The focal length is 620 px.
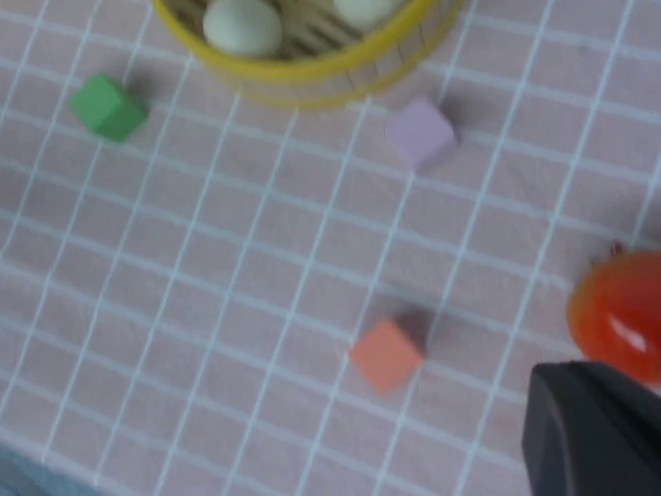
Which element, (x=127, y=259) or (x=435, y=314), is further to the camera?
(x=127, y=259)

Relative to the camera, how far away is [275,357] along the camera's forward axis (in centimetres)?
44.7

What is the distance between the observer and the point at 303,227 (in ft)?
1.493

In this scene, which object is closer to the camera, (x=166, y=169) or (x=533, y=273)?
(x=533, y=273)

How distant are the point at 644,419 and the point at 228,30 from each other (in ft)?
1.248

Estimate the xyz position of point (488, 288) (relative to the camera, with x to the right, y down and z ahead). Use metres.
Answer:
(0.104, 0.027, 0.413)

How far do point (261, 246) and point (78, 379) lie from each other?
18.1 cm

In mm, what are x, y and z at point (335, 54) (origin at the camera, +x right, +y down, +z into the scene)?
(3, -121, 393)

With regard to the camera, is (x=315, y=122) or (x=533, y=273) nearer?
(x=533, y=273)

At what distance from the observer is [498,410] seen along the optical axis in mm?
401

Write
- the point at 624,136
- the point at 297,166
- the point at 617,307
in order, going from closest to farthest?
the point at 617,307, the point at 624,136, the point at 297,166

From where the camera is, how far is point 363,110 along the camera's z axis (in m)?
0.456

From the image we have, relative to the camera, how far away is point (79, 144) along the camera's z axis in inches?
20.65

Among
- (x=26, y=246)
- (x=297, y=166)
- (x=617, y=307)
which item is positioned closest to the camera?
(x=617, y=307)

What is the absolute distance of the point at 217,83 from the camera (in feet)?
1.618

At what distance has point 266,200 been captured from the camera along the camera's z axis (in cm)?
46.7

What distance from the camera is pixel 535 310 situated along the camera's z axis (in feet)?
1.323

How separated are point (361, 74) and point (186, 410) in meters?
0.272

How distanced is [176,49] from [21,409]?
316mm

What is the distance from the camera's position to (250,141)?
1.568 feet

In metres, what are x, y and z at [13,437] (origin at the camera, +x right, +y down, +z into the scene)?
(-0.254, 0.152, 0.497)

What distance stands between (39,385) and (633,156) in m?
0.466

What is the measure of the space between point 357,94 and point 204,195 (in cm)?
13.9
